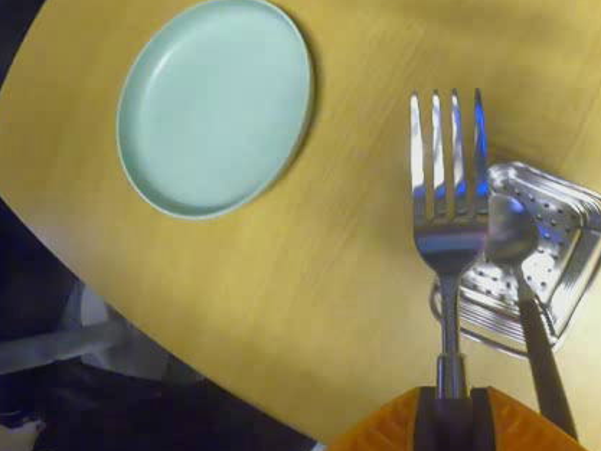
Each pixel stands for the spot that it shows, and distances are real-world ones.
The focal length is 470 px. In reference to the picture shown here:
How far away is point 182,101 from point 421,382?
1.117 ft

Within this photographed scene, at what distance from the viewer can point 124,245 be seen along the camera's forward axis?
18.01 inches

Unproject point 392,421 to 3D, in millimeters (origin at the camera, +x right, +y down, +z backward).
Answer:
(21, 60, -116)

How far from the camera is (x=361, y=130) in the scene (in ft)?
1.154

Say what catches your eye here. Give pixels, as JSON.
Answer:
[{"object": "wire cutlery holder", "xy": [554, 249]}]

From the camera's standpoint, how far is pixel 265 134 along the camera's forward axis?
14.84 inches

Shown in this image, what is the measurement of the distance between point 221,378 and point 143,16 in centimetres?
42.4

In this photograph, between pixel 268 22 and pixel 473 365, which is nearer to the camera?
pixel 473 365

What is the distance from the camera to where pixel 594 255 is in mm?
272

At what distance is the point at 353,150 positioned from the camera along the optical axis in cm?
35.4

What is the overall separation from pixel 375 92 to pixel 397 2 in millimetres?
92

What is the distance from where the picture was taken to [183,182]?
41.2 centimetres

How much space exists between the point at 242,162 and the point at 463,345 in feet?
0.781

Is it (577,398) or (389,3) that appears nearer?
(577,398)

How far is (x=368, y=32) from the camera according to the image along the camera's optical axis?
0.349 metres

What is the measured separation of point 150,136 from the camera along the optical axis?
1.403 ft

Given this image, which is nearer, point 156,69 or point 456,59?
point 456,59

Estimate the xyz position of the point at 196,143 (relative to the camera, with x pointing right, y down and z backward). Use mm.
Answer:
(-95, -80, -407)
